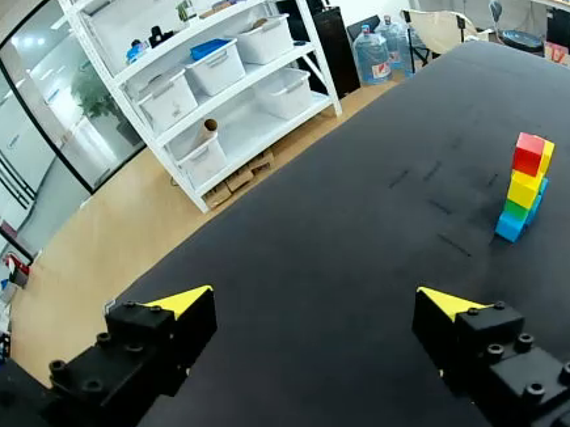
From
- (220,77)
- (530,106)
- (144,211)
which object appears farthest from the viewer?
(144,211)

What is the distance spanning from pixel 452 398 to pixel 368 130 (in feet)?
1.436

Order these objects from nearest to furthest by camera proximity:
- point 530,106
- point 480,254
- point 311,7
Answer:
point 480,254 → point 530,106 → point 311,7

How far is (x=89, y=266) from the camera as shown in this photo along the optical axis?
1.851 metres

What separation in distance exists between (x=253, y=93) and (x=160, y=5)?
36.37 inches

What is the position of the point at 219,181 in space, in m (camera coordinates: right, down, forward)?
(-0.401, -0.190, 1.643)

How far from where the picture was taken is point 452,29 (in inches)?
42.51

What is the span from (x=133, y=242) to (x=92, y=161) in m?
1.523

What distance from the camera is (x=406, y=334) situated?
0.807 feet

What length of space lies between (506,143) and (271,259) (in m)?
0.410

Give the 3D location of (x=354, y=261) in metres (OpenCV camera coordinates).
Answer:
(0.083, 0.059, 0.324)

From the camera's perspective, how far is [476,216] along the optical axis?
0.287 metres

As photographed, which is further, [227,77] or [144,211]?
[144,211]

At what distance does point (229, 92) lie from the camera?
1358 mm

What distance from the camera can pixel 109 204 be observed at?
234.4cm

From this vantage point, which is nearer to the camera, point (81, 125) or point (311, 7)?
point (311, 7)

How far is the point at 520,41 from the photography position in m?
0.985

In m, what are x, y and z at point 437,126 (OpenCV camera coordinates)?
(0.262, -0.148, 0.408)

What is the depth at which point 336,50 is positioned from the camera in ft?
5.628

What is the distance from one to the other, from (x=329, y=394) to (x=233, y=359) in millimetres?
123

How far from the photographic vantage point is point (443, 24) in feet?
3.598

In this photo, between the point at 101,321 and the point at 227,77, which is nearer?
the point at 227,77

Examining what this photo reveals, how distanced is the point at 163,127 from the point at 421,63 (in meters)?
1.771
